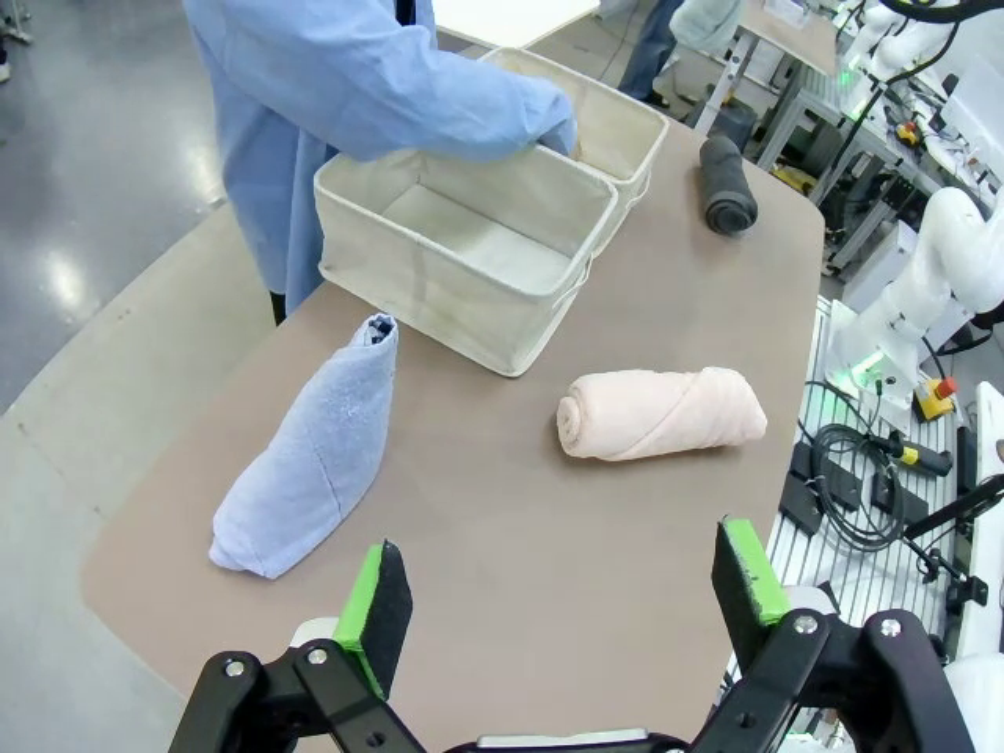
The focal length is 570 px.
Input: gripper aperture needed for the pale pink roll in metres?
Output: Best guess: 0.086 m.
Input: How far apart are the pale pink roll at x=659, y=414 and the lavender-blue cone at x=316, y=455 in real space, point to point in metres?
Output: I get 0.331 m.
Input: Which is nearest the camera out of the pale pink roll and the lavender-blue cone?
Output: The lavender-blue cone, it seems.
